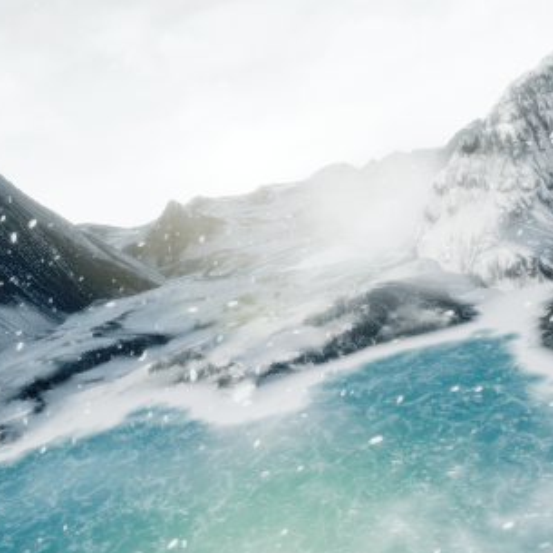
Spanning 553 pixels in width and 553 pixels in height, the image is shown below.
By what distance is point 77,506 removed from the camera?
9.06 m

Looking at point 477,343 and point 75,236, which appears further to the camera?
point 75,236

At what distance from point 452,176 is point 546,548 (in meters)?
14.6

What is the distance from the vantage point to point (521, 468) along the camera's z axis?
6968 mm

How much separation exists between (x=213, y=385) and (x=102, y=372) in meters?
4.38

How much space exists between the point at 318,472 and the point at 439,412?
2291 mm

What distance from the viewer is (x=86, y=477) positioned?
10.1 meters

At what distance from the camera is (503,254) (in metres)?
14.2

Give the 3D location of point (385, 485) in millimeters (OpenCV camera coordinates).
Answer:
(1437, 2776, 7338)

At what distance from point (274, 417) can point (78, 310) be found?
1832cm

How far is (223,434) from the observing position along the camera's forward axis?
10123 mm

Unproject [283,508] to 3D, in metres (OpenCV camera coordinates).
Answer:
(0.10, 3.15, 7.42)

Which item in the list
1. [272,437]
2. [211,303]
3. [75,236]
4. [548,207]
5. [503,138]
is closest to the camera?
[272,437]

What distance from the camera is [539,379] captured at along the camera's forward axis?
9047 mm

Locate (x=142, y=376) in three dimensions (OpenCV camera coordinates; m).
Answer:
(-3.36, 2.57, 14.26)

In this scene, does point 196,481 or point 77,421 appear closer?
point 196,481

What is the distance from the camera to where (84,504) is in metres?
9.06

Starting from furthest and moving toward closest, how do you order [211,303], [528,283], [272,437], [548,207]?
1. [211,303]
2. [548,207]
3. [528,283]
4. [272,437]

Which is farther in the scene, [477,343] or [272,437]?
[477,343]

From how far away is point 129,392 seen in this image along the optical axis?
13495mm

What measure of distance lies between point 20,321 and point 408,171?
41203mm

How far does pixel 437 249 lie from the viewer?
17.9 meters

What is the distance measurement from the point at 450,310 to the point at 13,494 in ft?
31.3
